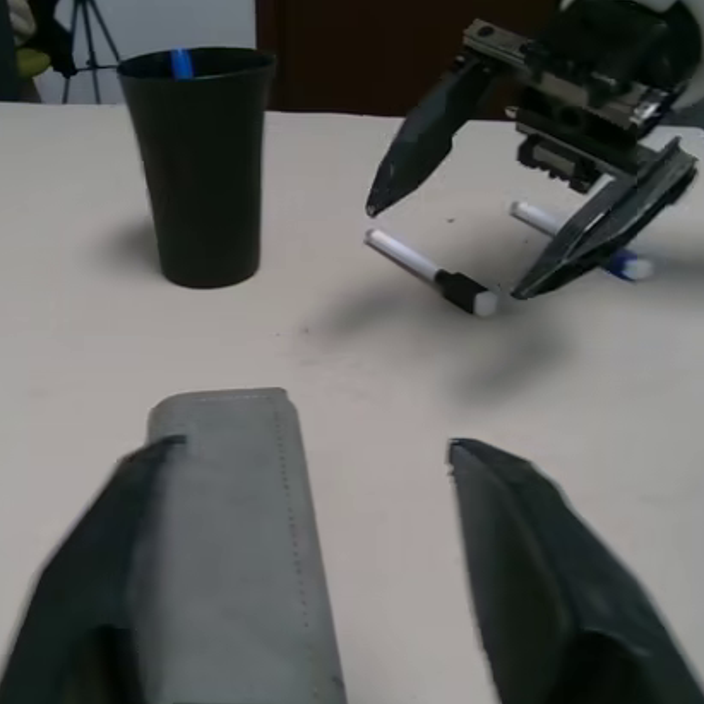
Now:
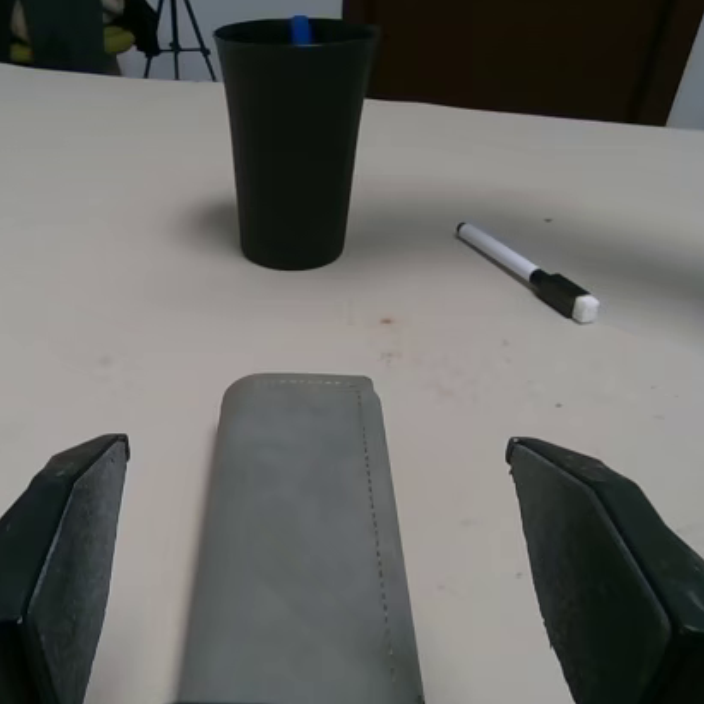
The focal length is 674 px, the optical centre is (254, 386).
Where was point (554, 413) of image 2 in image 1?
[459, 405]
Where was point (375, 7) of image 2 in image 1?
[287, 16]
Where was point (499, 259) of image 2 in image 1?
[406, 262]
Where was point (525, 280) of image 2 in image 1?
[429, 280]
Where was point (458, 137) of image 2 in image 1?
[366, 145]
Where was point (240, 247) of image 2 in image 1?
[161, 269]
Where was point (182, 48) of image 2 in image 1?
[100, 66]
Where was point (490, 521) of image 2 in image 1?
[404, 512]
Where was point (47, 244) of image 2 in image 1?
out of view
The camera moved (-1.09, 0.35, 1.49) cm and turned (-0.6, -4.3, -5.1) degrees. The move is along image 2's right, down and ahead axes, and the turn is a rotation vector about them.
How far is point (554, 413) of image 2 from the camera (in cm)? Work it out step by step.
In image 1: (459, 405)
Lens distortion: small
With the camera's turn undone = (459, 405) rotated by (0.6, 4.3, 5.1) degrees = (513, 419)
Shift in x = 513 - 554 = -41 px
Pixels from centre = 513 - 254 = 259 px
Depth = (focal length * move right - pixels from centre * move ahead) / shift = (674 * (-1.09) - 259 * 1.49) / (-41) = (-734.66 - 385.91) / (-41) = -1120.57 / (-41) = 27.3 cm
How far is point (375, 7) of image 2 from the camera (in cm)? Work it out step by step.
In image 1: (287, 16)
Lens distortion: small
With the camera's turn undone = (287, 16) rotated by (0.6, 4.3, 5.1) degrees = (372, 10)
Shift in x = 372 - 375 = -3 px, too small to triangulate
Estimated depth ≈ 200.1 cm
